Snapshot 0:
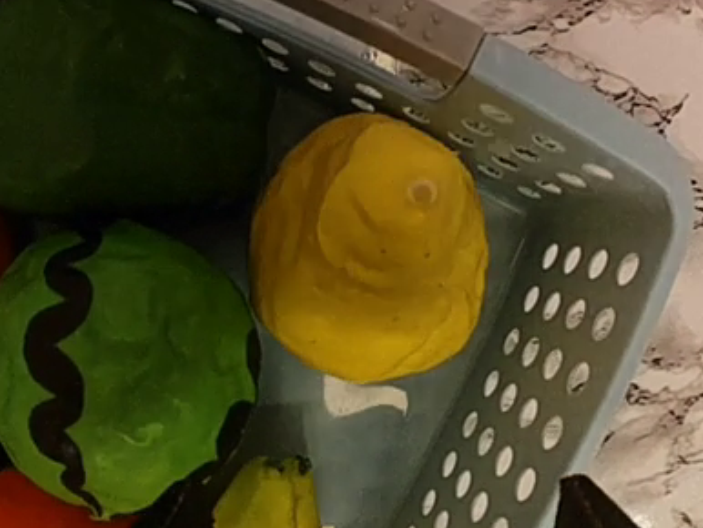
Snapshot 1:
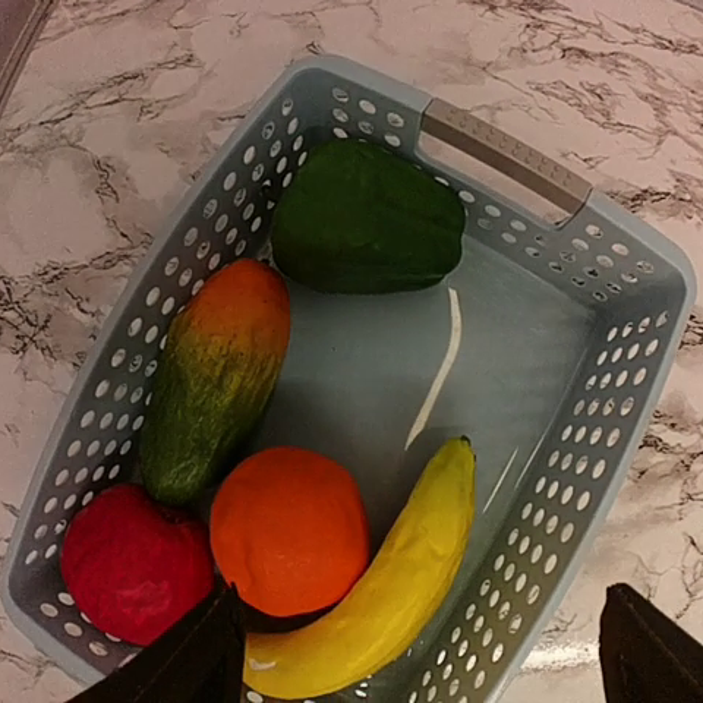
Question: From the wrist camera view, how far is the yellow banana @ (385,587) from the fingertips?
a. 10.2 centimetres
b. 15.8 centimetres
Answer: a

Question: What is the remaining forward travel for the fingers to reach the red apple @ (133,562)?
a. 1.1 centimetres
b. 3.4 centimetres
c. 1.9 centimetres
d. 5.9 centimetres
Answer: d

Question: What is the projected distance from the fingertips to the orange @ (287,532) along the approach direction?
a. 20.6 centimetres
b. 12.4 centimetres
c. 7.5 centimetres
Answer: c

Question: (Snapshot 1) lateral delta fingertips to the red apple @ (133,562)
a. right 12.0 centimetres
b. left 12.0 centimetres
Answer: b

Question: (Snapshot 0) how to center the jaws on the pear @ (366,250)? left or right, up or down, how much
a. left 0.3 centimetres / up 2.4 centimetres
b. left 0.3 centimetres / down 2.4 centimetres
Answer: a

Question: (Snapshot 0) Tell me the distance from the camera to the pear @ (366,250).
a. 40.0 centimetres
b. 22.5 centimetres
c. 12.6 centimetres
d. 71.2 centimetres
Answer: c

